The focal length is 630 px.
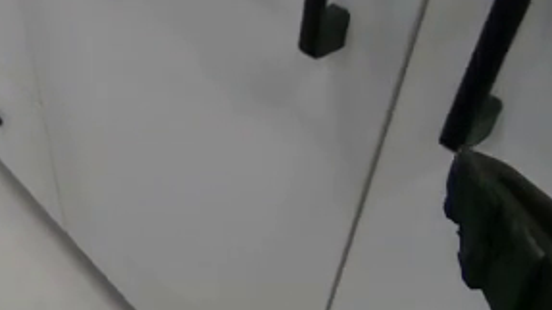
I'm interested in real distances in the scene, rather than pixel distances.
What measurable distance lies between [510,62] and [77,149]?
487mm

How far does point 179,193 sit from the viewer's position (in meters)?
0.525

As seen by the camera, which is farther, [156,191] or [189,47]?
[156,191]

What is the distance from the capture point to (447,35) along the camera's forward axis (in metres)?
0.272

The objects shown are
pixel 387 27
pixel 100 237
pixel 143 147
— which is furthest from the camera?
pixel 100 237

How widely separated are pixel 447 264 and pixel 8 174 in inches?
32.21

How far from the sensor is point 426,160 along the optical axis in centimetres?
31.2

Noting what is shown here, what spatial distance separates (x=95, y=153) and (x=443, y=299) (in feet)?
1.262

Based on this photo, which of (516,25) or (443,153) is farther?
(443,153)

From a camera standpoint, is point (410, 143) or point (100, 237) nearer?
point (410, 143)

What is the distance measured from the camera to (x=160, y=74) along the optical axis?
46.2 centimetres

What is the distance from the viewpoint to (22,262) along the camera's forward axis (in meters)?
0.847

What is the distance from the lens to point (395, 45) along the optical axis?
0.967ft

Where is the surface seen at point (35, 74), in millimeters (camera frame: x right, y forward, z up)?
(-254, 632, 86)

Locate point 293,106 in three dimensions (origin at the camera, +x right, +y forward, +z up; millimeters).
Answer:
(8, 372, 27)

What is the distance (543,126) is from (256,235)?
246 millimetres

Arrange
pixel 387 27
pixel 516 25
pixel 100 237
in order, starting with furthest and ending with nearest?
pixel 100 237
pixel 387 27
pixel 516 25

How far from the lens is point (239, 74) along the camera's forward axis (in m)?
0.395

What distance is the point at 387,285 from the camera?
1.243 ft

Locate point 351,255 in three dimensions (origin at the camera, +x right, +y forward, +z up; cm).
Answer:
(4.3, 39.2, -6.1)

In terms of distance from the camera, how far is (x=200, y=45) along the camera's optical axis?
1.345 feet

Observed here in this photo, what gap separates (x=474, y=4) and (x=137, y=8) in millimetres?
256

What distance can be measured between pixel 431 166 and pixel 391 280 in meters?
0.090
